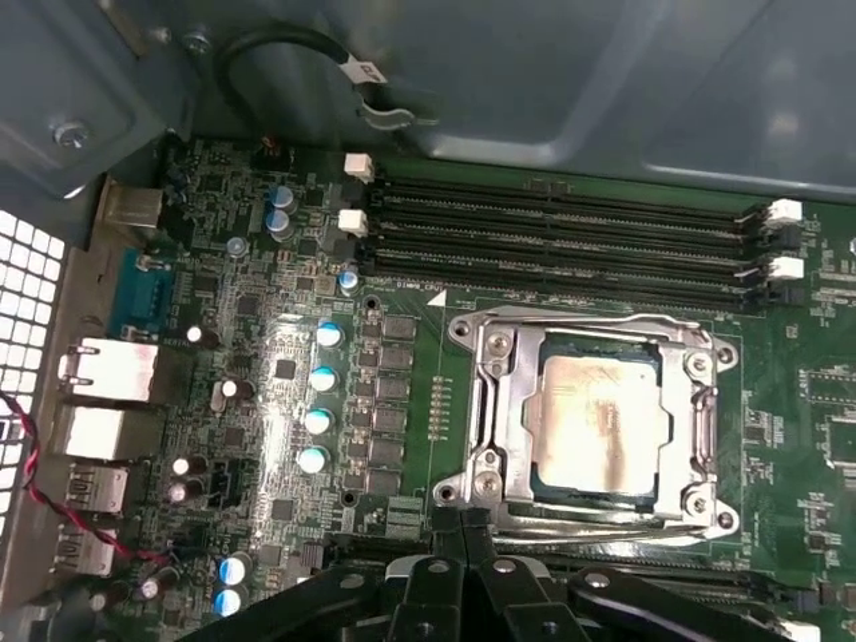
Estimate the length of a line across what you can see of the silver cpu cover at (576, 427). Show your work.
Physical size ≈ 8.2 cm
Endpoints: (469, 421), (714, 435)
Size in the image = √((714 − 469)² + (435 − 421)²) = 245 px
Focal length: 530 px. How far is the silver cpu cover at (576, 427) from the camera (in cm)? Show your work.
Depth = focal length × physical size / size in the image = 530 × 8.2 / 245 = 17.7 cm
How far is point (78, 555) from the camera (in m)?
0.15
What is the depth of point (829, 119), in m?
0.15
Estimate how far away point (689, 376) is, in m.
0.18
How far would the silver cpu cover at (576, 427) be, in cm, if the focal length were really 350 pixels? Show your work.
Depth = focal length × physical size / size in the image = 350 × 8.2 / 245 = 11.7 cm
